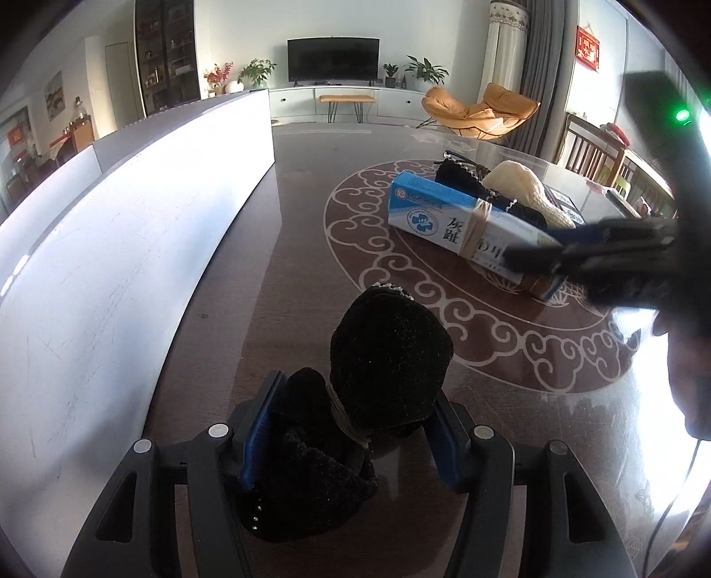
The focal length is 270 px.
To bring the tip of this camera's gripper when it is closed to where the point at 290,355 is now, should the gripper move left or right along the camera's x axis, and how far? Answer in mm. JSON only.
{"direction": "left", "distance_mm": 31}

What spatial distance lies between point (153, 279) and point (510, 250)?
221mm

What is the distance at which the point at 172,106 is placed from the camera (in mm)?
1969

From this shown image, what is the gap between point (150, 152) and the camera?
0.308 feet

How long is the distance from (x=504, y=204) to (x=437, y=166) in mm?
187

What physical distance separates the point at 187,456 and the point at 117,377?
0.063 m

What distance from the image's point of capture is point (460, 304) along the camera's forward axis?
169 mm

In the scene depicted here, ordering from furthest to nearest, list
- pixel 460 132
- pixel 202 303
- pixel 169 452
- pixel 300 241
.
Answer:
pixel 460 132 → pixel 300 241 → pixel 202 303 → pixel 169 452

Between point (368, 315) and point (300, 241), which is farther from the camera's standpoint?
point (300, 241)

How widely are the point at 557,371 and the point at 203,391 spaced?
0.701 ft

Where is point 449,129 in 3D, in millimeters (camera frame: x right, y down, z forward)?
(750, -1327, 1627)

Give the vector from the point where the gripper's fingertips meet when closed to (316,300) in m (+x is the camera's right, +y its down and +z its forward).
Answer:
(-0.019, -0.039, 0.037)

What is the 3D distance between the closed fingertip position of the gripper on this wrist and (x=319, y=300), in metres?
0.057

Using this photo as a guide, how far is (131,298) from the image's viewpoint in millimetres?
102

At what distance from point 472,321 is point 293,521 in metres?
0.147

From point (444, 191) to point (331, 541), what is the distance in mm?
218

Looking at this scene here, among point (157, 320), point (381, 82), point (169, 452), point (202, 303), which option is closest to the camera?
point (169, 452)

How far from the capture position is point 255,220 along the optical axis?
8.79 inches

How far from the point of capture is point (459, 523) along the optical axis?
8.8 cm

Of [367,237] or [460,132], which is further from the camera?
[460,132]

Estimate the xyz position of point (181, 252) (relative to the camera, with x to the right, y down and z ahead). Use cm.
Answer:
(-10.4, -3.4, 14.6)

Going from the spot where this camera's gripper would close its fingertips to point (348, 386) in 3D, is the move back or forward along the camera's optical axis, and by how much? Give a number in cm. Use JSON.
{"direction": "back", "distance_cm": 3.9}

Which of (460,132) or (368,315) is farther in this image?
(460,132)

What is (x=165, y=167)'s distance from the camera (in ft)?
0.365

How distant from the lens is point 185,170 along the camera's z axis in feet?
0.432

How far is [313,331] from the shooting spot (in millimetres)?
154

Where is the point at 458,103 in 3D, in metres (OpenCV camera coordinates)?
(0.833, -1.550, 1.531)
